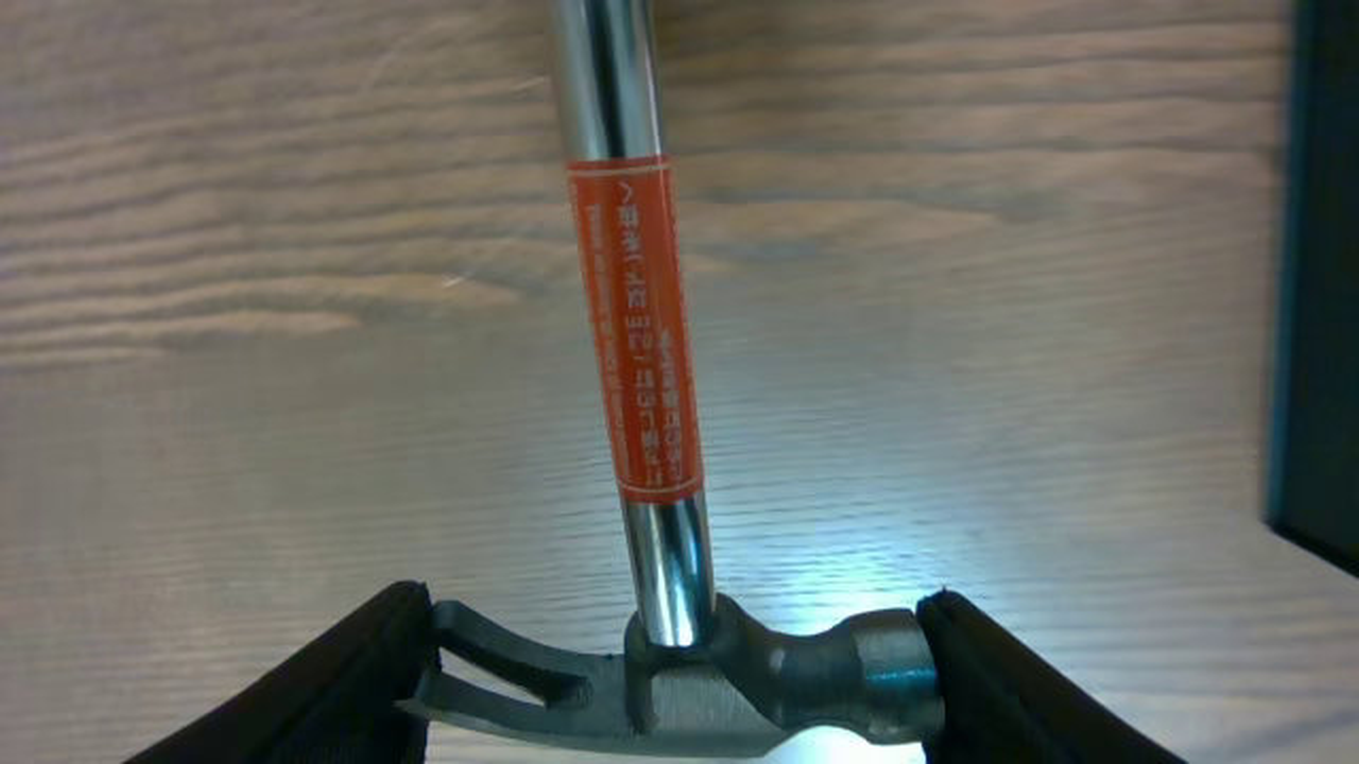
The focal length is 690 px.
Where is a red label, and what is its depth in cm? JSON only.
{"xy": [621, 187], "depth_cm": 6.7}
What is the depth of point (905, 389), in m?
0.232
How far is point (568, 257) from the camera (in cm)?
23.5
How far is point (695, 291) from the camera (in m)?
0.233
